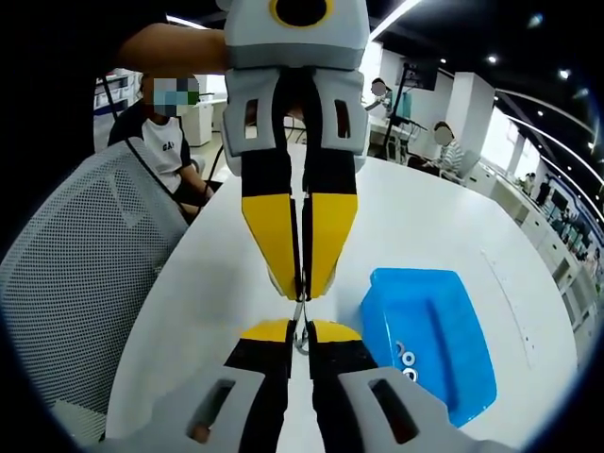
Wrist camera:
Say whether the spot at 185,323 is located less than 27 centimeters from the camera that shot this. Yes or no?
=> Yes
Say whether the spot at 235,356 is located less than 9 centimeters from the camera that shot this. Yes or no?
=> Yes
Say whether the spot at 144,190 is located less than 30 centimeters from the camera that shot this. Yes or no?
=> Yes
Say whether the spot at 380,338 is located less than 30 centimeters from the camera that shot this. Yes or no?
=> Yes
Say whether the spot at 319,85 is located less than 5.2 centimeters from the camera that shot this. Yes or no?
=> No
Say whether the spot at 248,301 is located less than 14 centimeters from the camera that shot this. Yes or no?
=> No
